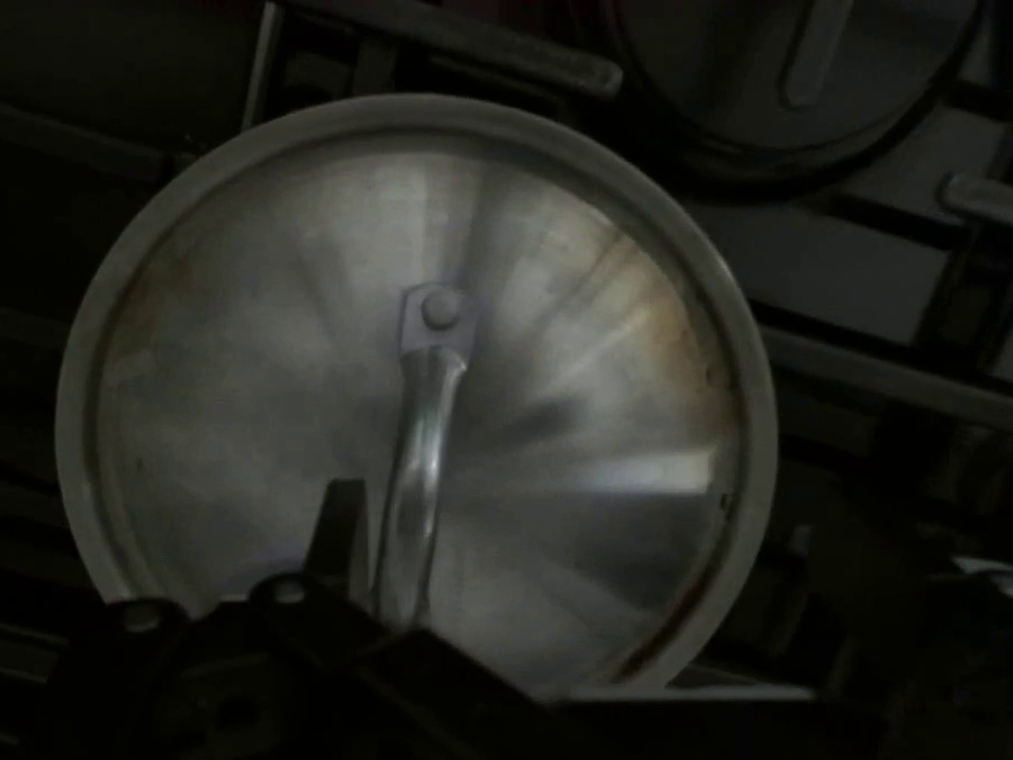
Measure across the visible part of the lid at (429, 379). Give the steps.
Actual size ≈ 18.4 cm
Opposite edges: (82, 304), (774, 455)
Size in pixels = sqrt((774 - 82)^2 + (455 - 304)^2) = 708 px
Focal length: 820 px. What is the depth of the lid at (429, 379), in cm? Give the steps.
Distance from the camera = focal length * actual size / size in pixels = 820 * 18.4 / 708 = 21.3 cm
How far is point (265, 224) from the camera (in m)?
0.211
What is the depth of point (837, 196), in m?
0.242
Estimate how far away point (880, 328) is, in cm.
25.2
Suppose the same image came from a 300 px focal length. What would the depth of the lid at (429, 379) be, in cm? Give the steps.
Distance from the camera = focal length * actual size / size in pixels = 300 * 18.4 / 708 = 7.8 cm
